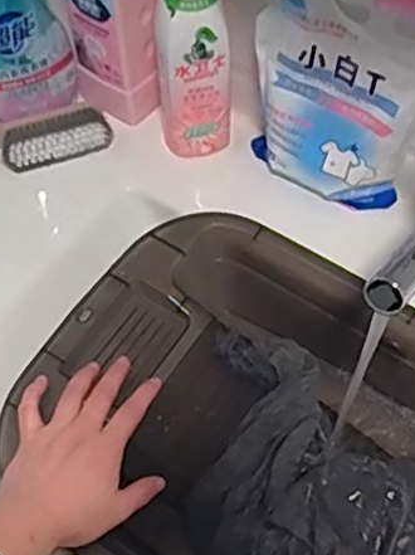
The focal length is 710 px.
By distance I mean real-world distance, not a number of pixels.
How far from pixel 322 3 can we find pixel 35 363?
37.4 cm

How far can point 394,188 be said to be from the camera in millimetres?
689

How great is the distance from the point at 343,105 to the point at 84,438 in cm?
35.5

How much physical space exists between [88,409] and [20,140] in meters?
0.283

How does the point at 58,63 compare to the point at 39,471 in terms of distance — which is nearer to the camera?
the point at 39,471

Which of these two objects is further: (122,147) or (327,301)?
(122,147)

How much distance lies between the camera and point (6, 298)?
0.649m

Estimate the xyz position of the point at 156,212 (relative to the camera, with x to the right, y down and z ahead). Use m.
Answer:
(-0.049, -0.061, 0.723)

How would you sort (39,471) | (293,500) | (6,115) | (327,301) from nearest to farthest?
(39,471), (293,500), (327,301), (6,115)

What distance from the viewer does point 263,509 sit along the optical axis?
57.9 centimetres

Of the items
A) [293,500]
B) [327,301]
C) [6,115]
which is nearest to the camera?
[293,500]

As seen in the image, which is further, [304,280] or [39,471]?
[304,280]

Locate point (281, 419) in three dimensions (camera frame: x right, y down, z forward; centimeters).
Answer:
(6.4, 12.4, 60.5)

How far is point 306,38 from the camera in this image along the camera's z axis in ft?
1.988

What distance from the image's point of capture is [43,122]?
71.9 centimetres

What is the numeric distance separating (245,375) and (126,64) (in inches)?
12.57

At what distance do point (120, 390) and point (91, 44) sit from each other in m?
0.340

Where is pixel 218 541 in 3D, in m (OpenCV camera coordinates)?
(0.009, 0.223, 0.578)

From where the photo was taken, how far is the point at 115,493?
52.9cm

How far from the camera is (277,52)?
639mm

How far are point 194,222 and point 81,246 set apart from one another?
0.365 feet

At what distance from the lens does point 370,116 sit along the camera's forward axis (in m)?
0.620

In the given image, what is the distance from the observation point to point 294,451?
23.78 inches
